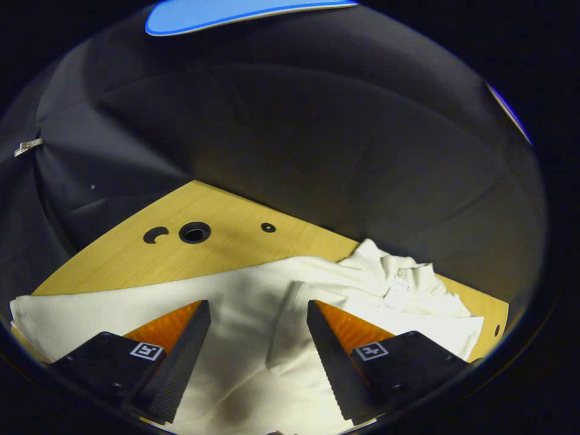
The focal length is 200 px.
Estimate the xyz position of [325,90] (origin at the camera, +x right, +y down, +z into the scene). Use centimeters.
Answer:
(4.3, -14.2, 15.4)

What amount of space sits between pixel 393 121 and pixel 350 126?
0.158ft

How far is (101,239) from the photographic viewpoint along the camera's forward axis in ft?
0.728

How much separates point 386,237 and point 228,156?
1.009 ft

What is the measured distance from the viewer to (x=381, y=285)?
0.861 feet

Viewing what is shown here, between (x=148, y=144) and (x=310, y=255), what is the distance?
1.264 ft

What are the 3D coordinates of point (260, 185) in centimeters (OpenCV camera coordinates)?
(-5.2, -6.5, 33.7)

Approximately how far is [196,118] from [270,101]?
0.381 feet

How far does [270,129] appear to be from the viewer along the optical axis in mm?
228

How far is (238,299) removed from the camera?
0.685ft

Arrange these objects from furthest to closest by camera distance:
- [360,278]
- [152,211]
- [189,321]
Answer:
[152,211] > [360,278] > [189,321]

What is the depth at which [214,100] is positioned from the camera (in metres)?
0.193

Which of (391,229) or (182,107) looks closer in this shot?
(182,107)

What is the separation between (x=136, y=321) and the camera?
143mm

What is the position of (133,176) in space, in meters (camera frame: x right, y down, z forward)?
(-0.356, -0.114, 0.335)

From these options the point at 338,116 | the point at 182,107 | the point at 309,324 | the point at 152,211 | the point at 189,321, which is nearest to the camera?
the point at 189,321

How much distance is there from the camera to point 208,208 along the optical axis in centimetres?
35.4

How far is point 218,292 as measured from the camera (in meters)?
0.210

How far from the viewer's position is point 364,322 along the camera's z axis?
0.349 feet

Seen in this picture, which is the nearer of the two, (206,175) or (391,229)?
(391,229)

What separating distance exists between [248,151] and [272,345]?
293 millimetres

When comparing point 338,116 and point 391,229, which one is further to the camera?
point 391,229

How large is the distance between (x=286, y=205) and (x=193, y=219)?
0.174 metres
